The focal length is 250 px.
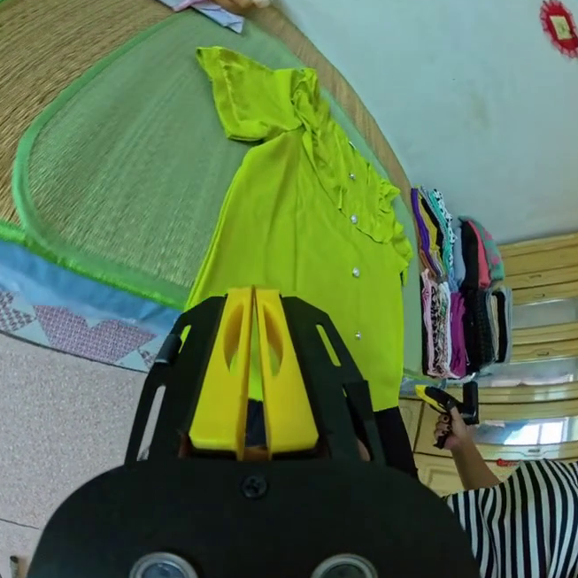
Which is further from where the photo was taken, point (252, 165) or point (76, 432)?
point (76, 432)

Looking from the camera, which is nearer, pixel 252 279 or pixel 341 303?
pixel 252 279

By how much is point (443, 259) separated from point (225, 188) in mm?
1214

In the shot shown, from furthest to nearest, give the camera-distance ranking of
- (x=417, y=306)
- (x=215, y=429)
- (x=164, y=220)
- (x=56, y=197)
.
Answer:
(x=417, y=306), (x=164, y=220), (x=56, y=197), (x=215, y=429)

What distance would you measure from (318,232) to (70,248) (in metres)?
0.399

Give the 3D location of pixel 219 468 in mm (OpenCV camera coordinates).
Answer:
(-15, 41, 47)

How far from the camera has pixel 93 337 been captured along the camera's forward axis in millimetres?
631

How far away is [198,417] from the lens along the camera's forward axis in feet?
0.202

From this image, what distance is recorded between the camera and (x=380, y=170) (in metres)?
0.864

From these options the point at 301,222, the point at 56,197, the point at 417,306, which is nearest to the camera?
the point at 56,197

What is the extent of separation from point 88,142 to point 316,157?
0.440m

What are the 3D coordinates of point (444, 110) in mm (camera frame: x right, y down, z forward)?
(721, -788, 839)

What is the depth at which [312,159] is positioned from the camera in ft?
1.591

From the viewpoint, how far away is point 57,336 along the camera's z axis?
54.2 centimetres

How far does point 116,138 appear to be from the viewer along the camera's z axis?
20.6 centimetres

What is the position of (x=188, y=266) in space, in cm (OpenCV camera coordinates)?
(-11.0, -2.5, 25.8)

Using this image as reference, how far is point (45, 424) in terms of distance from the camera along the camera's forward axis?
1.495 feet

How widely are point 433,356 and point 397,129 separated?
104.3 cm

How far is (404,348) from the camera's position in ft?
2.657

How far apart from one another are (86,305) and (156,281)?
0.289 ft

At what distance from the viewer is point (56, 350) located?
53.3cm

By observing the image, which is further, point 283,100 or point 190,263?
point 283,100

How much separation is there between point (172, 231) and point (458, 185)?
1586 mm
